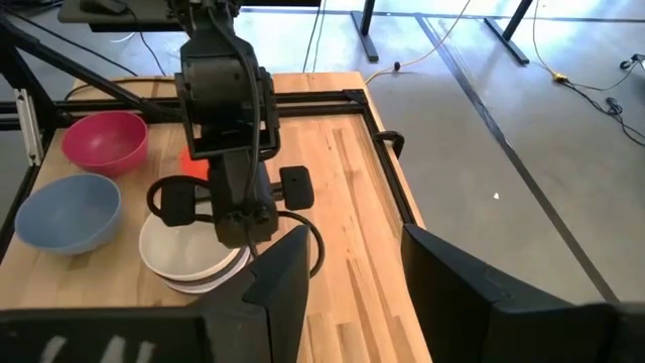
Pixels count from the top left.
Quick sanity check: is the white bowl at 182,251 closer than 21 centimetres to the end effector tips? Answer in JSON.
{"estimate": false}
